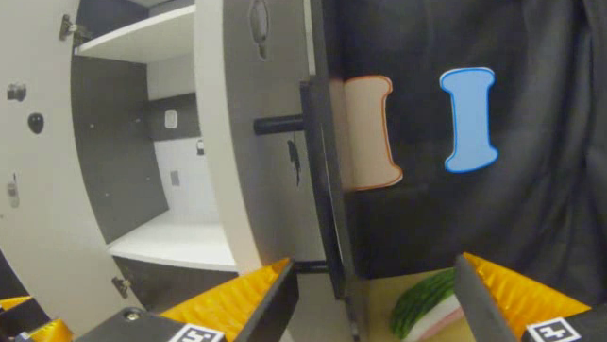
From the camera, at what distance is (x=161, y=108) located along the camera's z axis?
71.7 centimetres

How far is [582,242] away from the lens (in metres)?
0.66

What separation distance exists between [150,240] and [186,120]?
0.34 m

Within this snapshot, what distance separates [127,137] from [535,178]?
3.546 feet

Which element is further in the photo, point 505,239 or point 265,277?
point 505,239

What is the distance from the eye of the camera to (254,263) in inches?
5.82

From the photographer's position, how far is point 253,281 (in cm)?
13.4

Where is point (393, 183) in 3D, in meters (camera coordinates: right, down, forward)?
(0.231, 0.040, 0.761)

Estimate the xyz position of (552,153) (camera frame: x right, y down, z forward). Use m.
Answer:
(0.683, -0.035, 0.630)

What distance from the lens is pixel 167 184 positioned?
768 mm

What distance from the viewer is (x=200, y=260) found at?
1.605 feet

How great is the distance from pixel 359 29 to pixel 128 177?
2.269ft

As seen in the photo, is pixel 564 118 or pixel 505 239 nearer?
pixel 564 118

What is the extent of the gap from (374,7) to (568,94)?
61.0cm

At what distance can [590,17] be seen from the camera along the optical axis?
1.520ft

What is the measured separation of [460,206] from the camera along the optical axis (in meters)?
0.74

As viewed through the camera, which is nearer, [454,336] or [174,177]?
[454,336]

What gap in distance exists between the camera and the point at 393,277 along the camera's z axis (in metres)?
0.86

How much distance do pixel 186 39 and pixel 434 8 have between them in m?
0.60

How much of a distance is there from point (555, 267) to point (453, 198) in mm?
568

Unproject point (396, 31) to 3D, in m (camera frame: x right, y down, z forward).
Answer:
(0.216, -0.385, 0.638)
